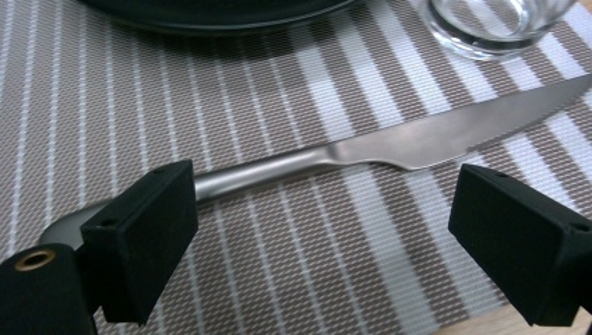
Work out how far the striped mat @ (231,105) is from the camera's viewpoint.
13.6 centimeters
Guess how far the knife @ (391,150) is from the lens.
12.0 centimeters
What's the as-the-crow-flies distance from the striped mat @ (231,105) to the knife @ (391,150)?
7.2 centimeters
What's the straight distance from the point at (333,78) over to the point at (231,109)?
4.9 centimeters
